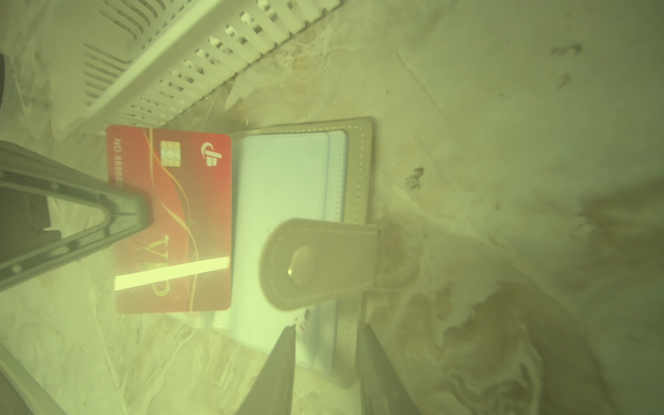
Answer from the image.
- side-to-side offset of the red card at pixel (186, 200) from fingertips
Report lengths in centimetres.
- Left by 7.0 cm
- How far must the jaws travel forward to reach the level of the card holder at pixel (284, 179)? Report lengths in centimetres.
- 4.0 cm
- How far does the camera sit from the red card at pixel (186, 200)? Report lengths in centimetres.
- 11.5 cm
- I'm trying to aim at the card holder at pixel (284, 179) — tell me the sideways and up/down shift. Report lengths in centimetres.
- Left by 2.1 cm, up by 5.0 cm
